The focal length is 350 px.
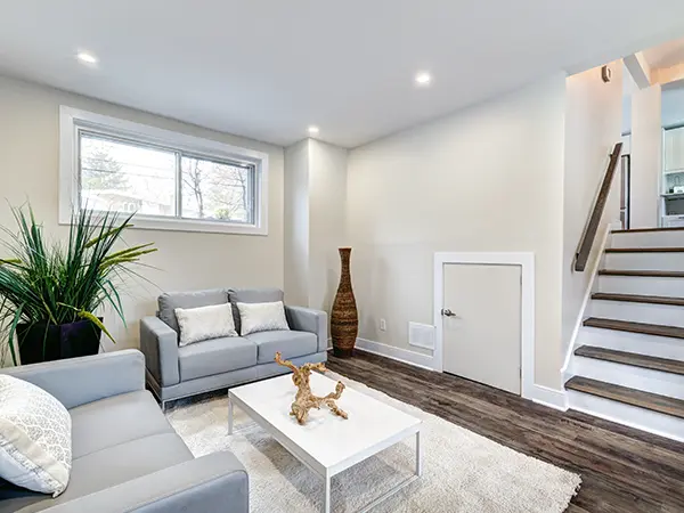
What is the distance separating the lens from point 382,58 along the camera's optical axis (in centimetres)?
254

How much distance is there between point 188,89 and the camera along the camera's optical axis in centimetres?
301

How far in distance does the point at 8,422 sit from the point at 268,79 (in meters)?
2.68

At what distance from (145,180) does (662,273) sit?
197 inches

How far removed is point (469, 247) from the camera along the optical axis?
3330 millimetres

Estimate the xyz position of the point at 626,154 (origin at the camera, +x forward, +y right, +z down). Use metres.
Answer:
(6.11, 5.00, -1.79)

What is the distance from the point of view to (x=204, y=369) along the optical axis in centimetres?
273

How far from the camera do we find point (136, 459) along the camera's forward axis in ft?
4.33

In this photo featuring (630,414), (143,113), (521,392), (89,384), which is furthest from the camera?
(143,113)

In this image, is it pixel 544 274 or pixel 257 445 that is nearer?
pixel 257 445

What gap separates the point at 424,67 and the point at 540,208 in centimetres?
145

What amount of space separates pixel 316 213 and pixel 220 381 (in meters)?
2.21

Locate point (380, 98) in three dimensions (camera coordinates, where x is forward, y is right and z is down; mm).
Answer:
(3193, 351, -1450)

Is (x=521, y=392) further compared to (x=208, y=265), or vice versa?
(x=208, y=265)

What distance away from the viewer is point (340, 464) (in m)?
1.48

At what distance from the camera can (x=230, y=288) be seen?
365cm

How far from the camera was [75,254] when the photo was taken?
2344 millimetres

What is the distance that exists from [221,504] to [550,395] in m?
2.71

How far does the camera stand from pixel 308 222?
420cm

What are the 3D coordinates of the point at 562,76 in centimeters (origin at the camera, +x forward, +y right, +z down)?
(272, 172, -140)

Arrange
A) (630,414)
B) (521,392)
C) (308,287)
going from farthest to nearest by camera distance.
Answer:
(308,287)
(521,392)
(630,414)

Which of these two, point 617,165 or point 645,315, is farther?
point 617,165

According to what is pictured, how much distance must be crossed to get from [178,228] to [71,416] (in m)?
2.29
